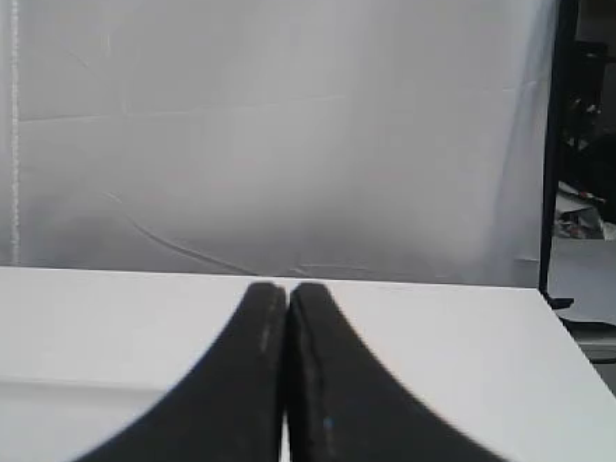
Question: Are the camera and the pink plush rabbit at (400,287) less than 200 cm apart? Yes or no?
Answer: I can't find the pink plush rabbit in this picture.

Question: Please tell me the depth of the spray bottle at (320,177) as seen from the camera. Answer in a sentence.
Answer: I can't find the spray bottle in this picture.

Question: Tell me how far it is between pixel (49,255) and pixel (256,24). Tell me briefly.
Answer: About 38.0 cm apart.

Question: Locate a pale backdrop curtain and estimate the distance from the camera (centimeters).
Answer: (251,65), 74.9 cm

